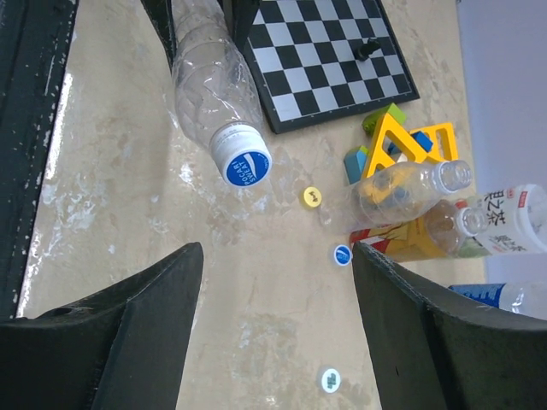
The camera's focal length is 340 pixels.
**Question:** Is the statement 'the capped bottle near x=209, y=77 is to the right of the gripper, as the camera sees it' false or true?
**Answer:** false

**Question:** To grab the capped bottle near x=209, y=77, should the gripper head left or right in the camera's view?
**Answer:** left

